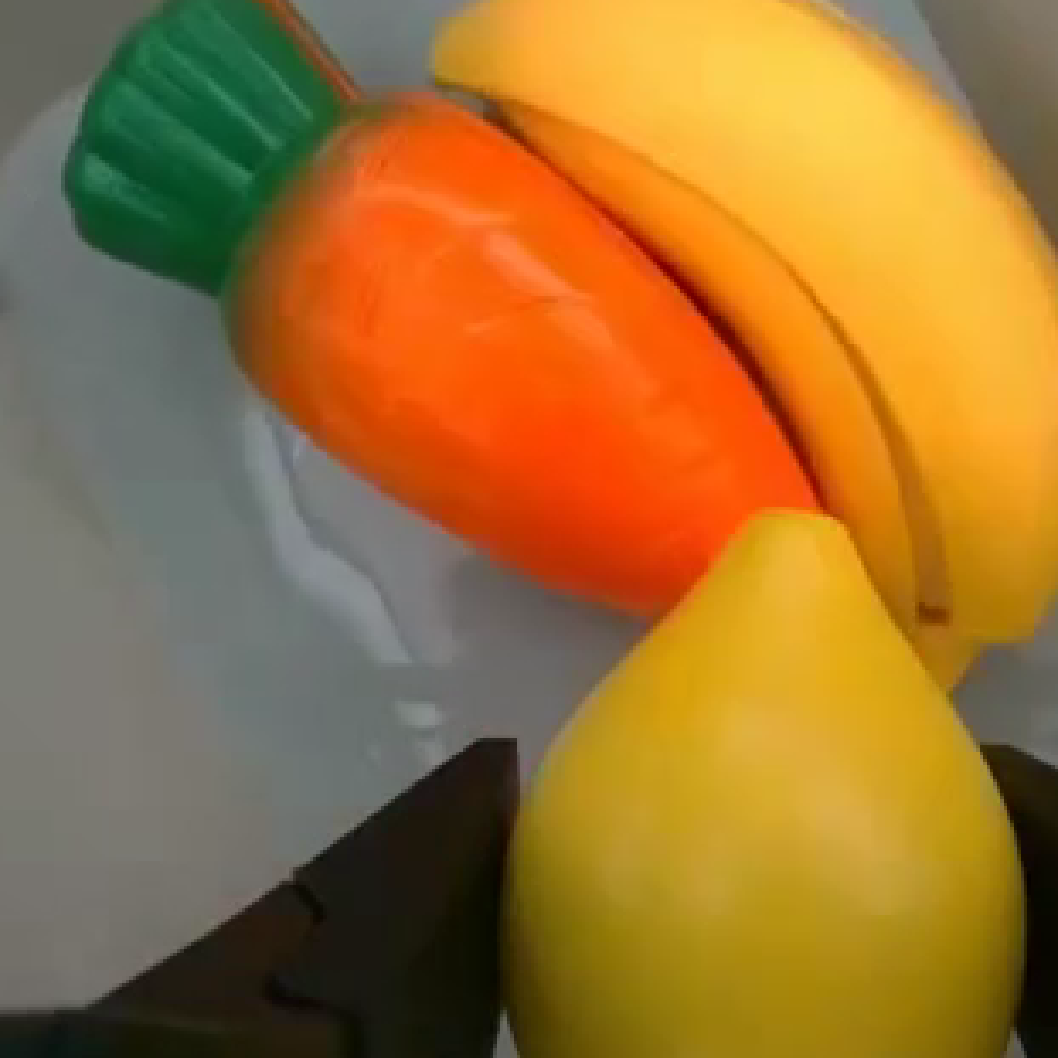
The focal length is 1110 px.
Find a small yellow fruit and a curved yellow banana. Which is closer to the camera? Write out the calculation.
Small yellow fruit: pixel (763, 906), depth: about 7.5 cm
Curved yellow banana: pixel (678, 226), depth: about 10.8 cm
Compare the depths: 7.5 < 10.8
Closer: small yellow fruit
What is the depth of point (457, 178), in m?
0.10
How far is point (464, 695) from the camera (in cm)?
13.8
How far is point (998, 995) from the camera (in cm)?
8.2
